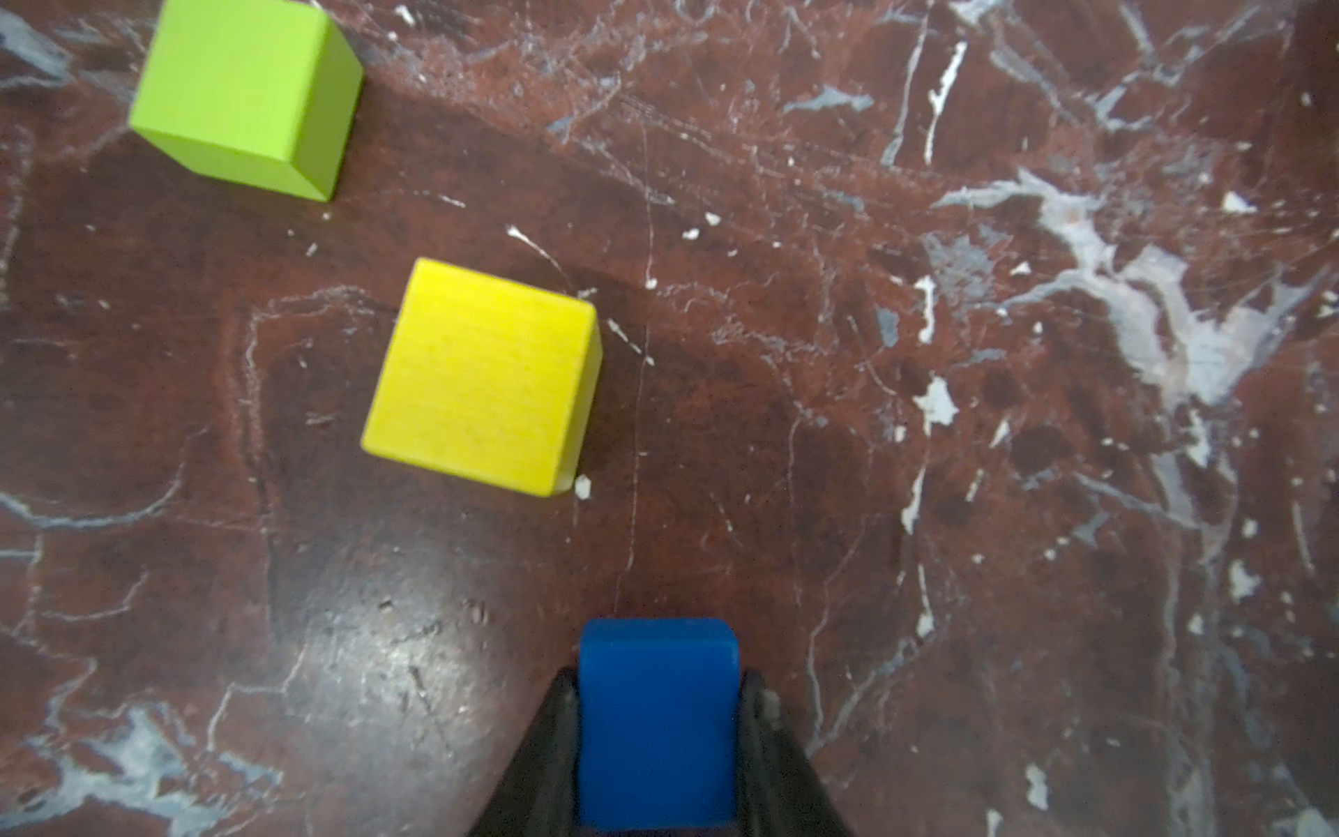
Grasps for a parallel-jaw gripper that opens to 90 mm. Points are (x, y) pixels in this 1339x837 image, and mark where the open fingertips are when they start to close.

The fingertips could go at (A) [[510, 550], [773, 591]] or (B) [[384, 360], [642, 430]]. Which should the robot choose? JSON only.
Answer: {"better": "B", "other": "slips"}

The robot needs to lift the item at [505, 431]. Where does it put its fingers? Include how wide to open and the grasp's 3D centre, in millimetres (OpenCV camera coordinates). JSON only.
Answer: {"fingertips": [[451, 594], [591, 215]], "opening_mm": 78, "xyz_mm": [-26, -5, 97]}

